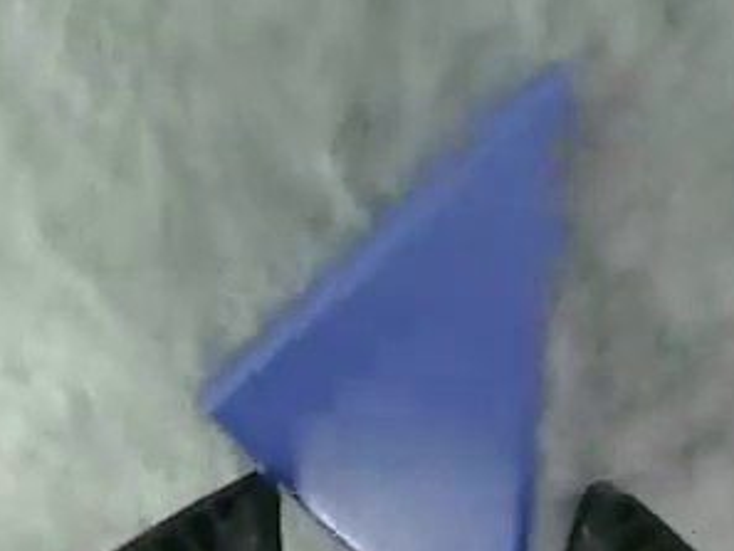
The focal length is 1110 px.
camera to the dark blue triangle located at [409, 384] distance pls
4.9 in
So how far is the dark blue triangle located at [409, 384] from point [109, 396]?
1.4 in
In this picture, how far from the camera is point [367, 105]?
4.7 in
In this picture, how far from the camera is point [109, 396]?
5.2 in
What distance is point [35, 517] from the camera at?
5.4 in
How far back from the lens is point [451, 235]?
4.7 in
